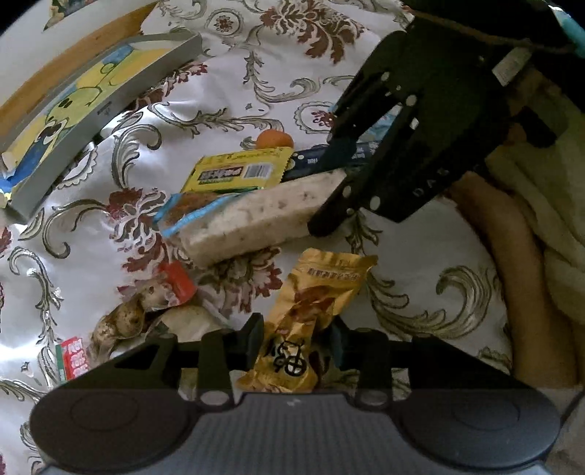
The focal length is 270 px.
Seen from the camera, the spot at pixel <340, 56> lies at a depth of 29.6cm.
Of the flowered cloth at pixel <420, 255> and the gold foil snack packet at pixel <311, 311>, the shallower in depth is the gold foil snack packet.
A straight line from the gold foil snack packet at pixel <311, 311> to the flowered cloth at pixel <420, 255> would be 10.7cm long.
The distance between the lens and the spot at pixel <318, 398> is 6.0cm.
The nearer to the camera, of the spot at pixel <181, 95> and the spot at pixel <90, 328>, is the spot at pixel <90, 328>.
